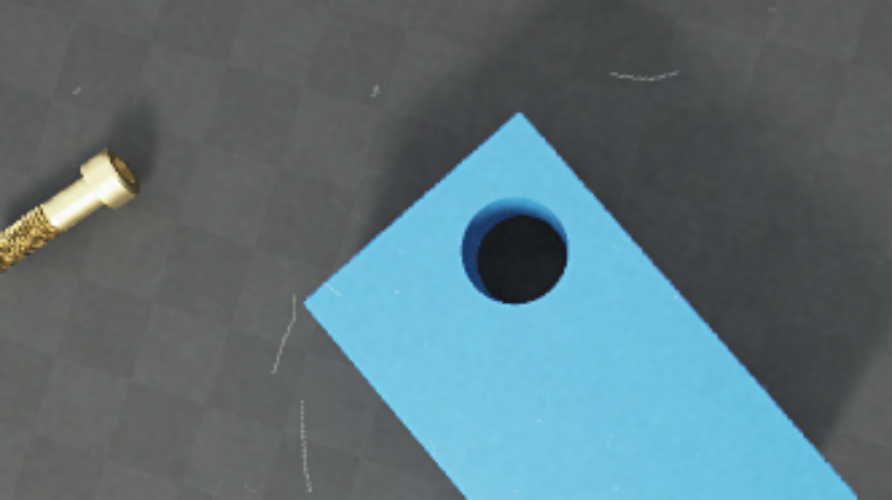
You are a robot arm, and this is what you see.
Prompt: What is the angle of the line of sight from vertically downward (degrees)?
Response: 9 degrees

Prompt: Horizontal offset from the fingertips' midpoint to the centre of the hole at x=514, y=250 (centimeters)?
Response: 5.5 cm

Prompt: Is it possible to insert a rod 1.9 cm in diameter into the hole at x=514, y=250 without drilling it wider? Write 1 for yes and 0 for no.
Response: 1

